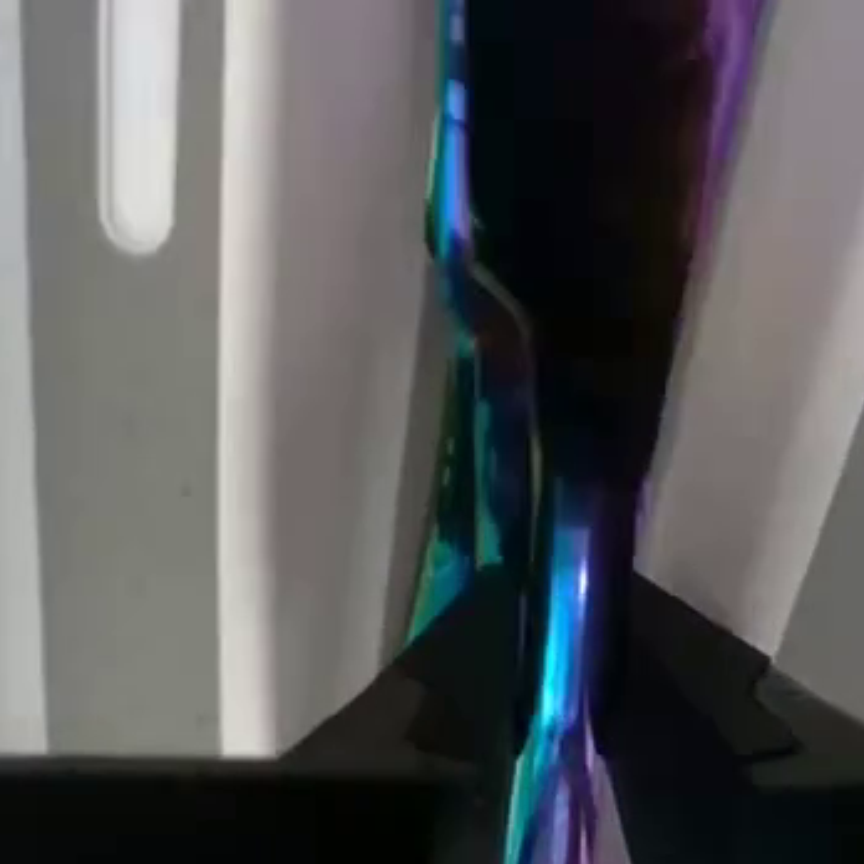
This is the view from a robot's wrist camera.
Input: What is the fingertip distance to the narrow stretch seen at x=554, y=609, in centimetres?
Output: 1.5 centimetres away.
